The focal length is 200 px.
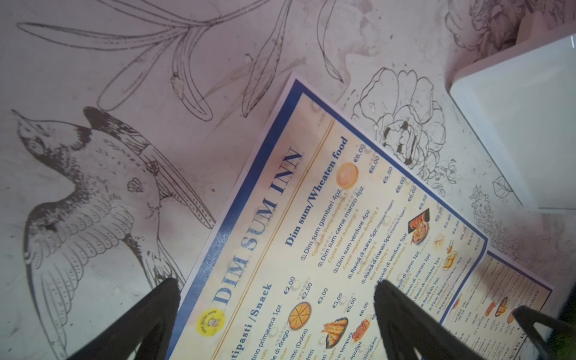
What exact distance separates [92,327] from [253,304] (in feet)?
0.315

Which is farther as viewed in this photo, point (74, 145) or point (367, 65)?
point (367, 65)

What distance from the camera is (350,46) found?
139 millimetres

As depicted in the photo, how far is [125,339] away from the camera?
0.061 m

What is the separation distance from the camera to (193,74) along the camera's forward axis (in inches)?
4.38

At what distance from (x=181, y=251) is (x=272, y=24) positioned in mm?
140

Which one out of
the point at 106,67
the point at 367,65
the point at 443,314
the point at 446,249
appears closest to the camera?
the point at 106,67

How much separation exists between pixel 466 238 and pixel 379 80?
204mm

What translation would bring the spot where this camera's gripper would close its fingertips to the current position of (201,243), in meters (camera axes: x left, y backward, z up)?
(0.049, -0.034, 0.010)

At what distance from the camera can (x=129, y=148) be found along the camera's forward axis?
0.107 metres

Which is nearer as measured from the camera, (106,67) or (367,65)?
(106,67)

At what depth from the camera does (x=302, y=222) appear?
15.2 cm

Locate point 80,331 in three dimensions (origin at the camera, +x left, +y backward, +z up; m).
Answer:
(0.113, -0.116, -0.083)

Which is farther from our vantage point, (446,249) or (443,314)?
(443,314)

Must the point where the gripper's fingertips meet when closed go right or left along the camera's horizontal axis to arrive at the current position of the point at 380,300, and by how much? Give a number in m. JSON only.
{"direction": "right", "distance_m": 0.048}

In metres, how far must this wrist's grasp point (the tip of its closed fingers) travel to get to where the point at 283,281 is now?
0.065

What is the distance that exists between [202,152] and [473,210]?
0.945 ft

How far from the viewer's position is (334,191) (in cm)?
15.7

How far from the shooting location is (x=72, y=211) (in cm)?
10.4

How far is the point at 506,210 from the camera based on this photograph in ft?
0.806

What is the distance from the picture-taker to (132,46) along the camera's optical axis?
0.100 meters

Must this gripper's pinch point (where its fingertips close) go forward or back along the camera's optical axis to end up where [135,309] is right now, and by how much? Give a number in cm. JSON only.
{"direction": "back", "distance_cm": 2.4}

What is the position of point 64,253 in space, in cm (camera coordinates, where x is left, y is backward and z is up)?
(11.3, -10.7, -3.8)

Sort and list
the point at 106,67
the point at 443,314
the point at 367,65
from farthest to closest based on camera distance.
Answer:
the point at 443,314 → the point at 367,65 → the point at 106,67

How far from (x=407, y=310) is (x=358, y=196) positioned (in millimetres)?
96

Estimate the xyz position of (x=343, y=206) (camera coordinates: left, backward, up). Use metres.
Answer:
(-0.053, -0.162, -0.022)

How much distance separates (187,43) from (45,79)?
0.214 feet
